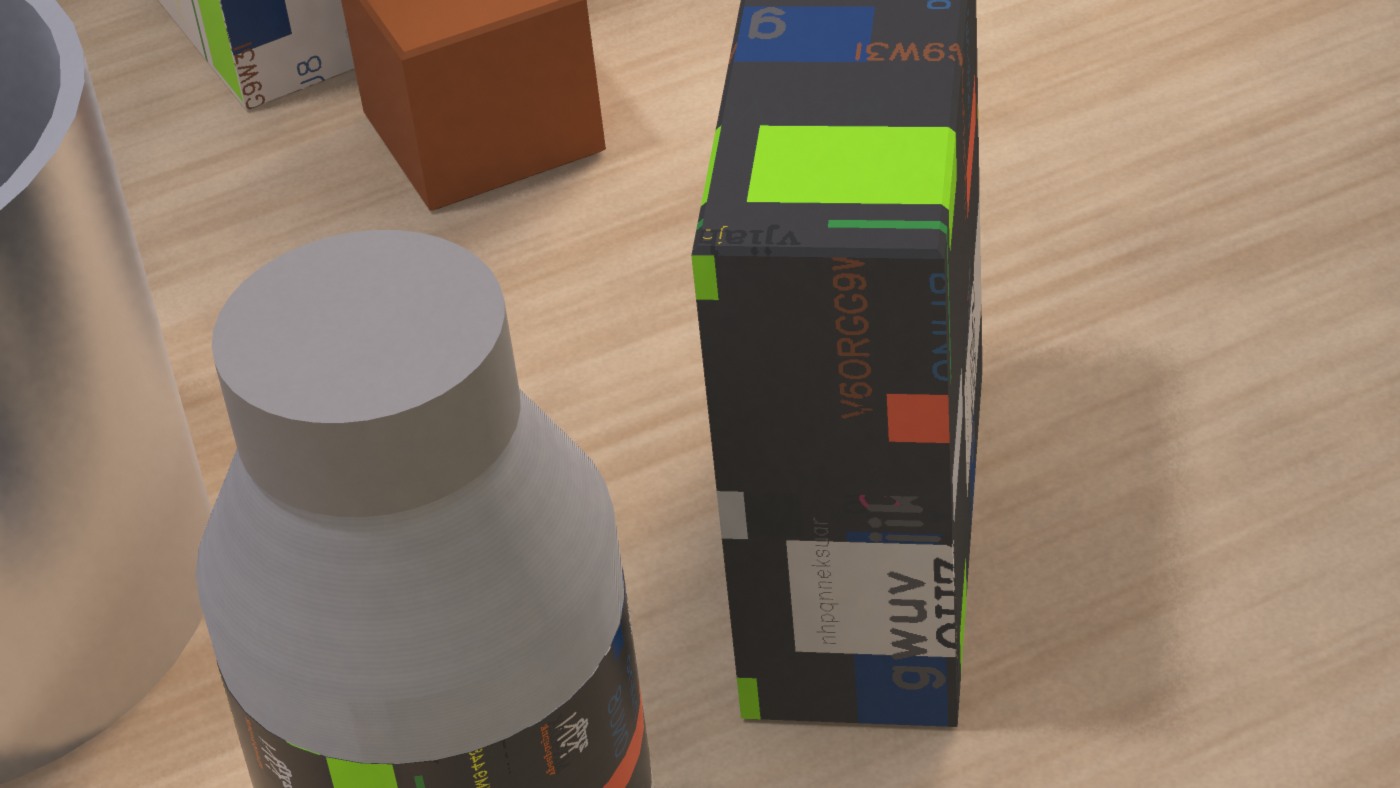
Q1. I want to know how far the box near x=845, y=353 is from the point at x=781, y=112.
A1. Roughly 3.2 cm

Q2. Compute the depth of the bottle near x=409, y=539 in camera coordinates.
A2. Roughly 28.1 cm

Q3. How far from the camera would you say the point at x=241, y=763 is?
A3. Roughly 37.6 cm

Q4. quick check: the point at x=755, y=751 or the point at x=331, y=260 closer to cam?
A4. The point at x=331, y=260

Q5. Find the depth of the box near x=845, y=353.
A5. Roughly 32.6 cm

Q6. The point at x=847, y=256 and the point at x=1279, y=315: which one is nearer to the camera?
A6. The point at x=847, y=256

